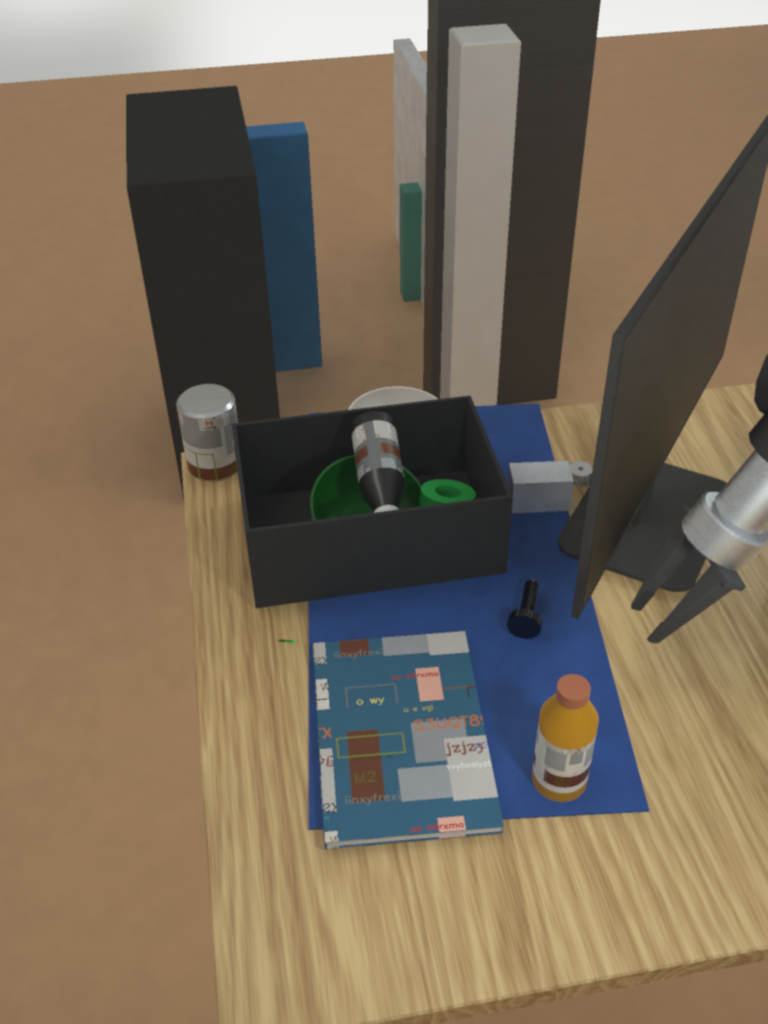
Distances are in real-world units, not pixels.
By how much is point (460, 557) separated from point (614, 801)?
336 mm

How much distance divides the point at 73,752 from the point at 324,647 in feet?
4.031

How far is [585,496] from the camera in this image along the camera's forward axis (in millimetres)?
1372

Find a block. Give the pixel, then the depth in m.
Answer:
(540,486), 1.338 m

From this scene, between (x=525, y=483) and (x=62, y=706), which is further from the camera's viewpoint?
(x=62, y=706)

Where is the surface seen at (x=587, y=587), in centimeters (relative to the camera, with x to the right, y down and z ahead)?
(20.8, 7.7, 110.2)

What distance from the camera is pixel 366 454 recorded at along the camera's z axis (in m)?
1.260

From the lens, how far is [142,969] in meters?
1.872

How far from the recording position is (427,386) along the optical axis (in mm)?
3066

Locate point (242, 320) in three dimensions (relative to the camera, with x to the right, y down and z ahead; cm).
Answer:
(-32.3, -43.8, 246.1)

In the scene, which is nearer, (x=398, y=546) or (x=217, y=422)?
(x=398, y=546)

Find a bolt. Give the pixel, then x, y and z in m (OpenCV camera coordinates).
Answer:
(526, 614), at (0.157, 0.113, 1.183)

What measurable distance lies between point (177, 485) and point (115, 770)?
35.22 inches

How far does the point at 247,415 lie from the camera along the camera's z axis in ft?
8.648

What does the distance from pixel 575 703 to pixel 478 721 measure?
16.5 centimetres

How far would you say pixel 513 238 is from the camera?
2.747 metres

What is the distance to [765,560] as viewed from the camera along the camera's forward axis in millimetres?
1299

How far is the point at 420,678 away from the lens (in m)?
1.151

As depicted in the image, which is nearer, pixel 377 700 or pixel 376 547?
pixel 377 700
